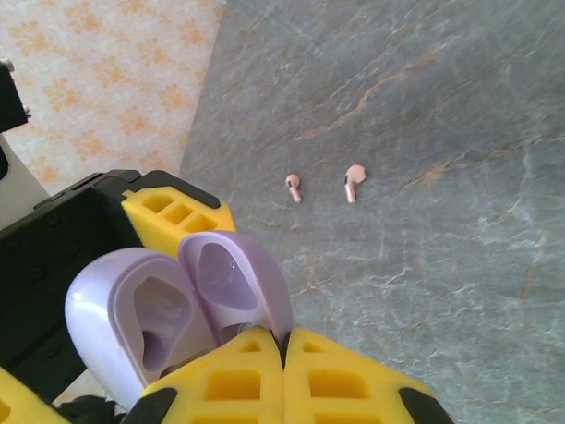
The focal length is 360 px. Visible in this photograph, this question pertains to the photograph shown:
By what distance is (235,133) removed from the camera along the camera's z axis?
53.9 centimetres

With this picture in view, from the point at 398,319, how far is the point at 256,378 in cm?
21.5

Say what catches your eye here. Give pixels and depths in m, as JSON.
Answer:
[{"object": "open lilac case", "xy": [163, 311], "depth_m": 0.090}, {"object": "pinkish earbud", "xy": [292, 187], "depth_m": 0.379}]

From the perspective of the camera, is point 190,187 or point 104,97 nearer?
point 190,187

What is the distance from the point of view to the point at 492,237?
0.723 feet

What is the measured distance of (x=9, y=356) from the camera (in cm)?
13.0

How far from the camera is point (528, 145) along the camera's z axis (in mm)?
215

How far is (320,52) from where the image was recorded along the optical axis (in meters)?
0.410

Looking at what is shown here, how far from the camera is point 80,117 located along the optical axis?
0.665 meters

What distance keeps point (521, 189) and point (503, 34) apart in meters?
0.112

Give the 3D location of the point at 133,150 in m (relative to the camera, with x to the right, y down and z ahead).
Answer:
(-0.299, -0.124, 0.724)

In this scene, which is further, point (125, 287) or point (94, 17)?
point (94, 17)

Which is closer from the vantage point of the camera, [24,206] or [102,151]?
[24,206]

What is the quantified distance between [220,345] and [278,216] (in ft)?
1.029

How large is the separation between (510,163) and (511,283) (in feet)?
0.240

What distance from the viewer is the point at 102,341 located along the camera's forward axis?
0.253ft

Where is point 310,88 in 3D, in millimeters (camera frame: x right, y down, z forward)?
(32, -141, 411)

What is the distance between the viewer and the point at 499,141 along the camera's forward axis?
9.03 inches
